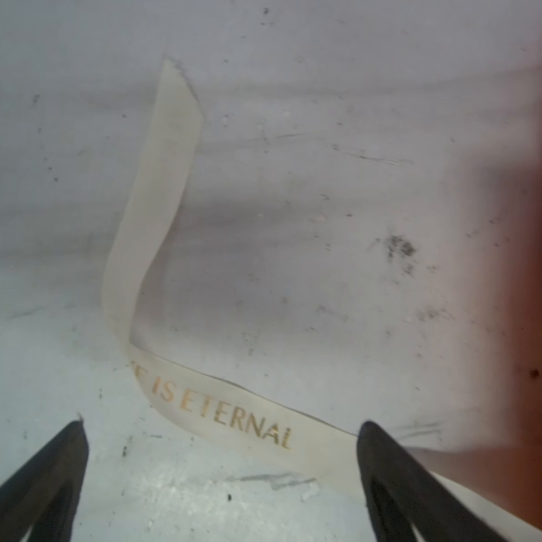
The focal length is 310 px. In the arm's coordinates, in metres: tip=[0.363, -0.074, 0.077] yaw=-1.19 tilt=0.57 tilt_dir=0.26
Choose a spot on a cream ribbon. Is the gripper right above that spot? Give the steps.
Cream ribbon: pixel (207, 405)
Spot straight below the gripper: (213, 388)
Error right in the picture ≈ -0.003 m
Error up in the picture ≈ -0.007 m
Picture right, in the arm's axes = (cos(yaw), sin(yaw)) = (cos(-1.19), sin(-1.19)) = (0.372, -0.928)
Picture up, in the arm's axes = (-sin(yaw), cos(yaw)) = (0.928, 0.372)
Move = error right · picture right + error up · picture up = -0.003 · (0.372, -0.928) + (-0.007) · (0.928, 0.372) = (-0.008, 0.000) m
New position = tip + move = (0.363, -0.074) + (-0.008, 0.000) = (0.355, -0.074) m
Distance to move = √((-0.008)² + 0.000²) = 0.008 m
Lined up (within 0.02 m)? 0.008 < 0.02, so yes
